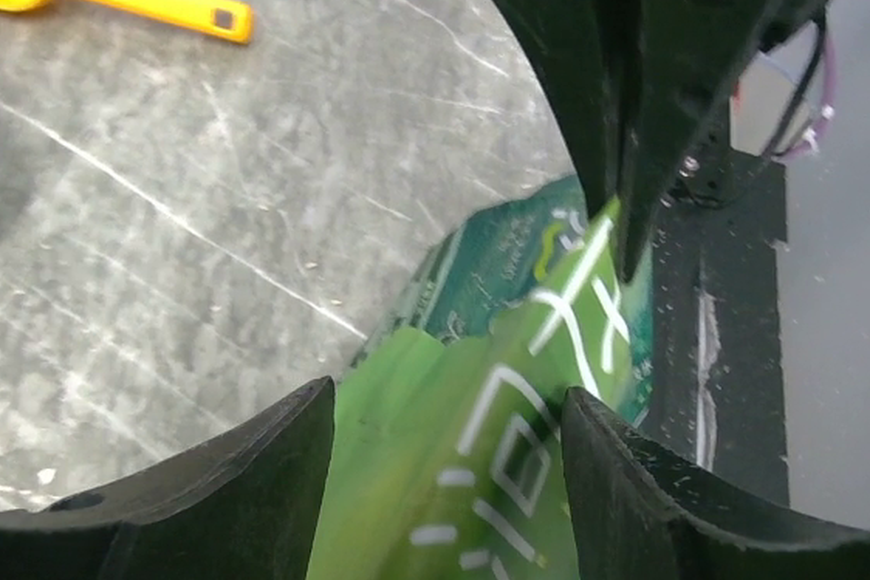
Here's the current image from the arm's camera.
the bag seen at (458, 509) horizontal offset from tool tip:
4 mm to the right.
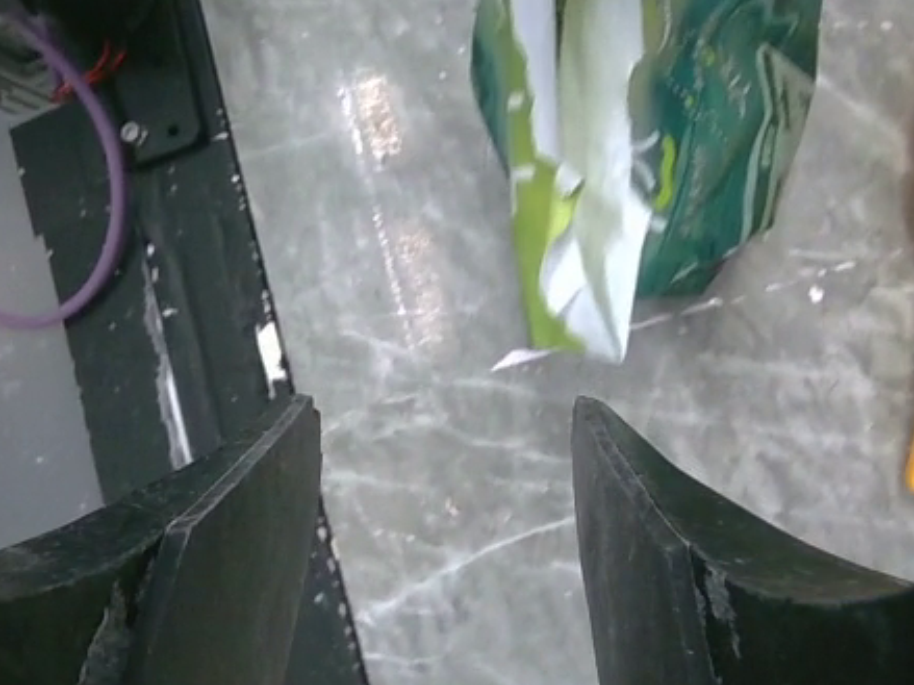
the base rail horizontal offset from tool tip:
161 mm to the left.
